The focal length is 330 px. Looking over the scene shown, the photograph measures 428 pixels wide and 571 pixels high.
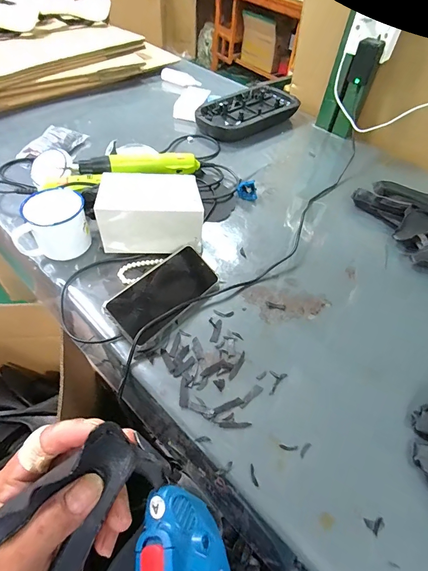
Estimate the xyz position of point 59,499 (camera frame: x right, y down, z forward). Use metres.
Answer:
(-0.079, 0.110, 0.168)

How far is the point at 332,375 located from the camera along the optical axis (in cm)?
43.8

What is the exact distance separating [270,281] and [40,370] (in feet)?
2.96

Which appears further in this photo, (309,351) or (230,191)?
(230,191)

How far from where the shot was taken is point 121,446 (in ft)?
0.58

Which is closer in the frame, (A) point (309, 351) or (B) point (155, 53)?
(A) point (309, 351)

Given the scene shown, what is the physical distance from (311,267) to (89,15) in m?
1.13

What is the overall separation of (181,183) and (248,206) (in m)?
0.18

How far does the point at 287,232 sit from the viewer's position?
1.995 feet

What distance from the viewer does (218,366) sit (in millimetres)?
428

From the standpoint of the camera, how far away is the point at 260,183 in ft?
2.30

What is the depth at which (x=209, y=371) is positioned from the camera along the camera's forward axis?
0.42 meters

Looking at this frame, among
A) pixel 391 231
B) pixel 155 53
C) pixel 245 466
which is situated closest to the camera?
pixel 245 466

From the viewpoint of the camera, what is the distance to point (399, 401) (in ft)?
1.37

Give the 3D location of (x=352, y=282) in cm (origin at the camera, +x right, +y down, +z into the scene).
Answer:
(23.1, -0.5, 54.6)

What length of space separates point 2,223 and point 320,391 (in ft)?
1.94

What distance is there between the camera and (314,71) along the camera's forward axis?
0.91 meters

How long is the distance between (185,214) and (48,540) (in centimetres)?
41.0

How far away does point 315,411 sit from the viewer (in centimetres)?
40.3

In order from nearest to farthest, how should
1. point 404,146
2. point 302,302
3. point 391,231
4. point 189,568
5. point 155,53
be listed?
point 189,568
point 302,302
point 391,231
point 404,146
point 155,53

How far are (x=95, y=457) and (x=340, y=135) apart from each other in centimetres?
92.9

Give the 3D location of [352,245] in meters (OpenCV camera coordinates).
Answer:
(0.257, -0.073, 0.606)

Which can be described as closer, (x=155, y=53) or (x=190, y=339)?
(x=190, y=339)
